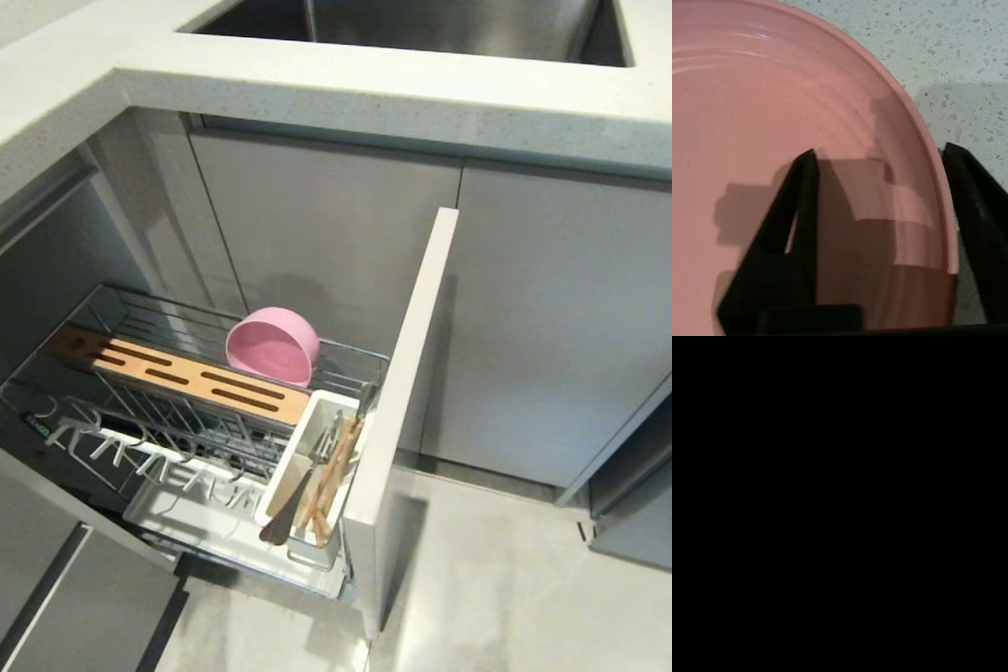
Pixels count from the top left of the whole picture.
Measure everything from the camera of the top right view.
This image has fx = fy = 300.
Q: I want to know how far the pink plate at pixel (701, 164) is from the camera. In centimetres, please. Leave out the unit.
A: 15.1
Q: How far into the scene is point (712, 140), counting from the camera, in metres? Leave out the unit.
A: 0.154
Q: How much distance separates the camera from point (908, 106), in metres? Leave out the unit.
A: 0.115
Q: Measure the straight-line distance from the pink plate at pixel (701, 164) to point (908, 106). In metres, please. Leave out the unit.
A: 0.102
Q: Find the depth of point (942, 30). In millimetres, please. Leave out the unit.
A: 148
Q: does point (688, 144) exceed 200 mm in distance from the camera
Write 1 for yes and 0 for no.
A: 0
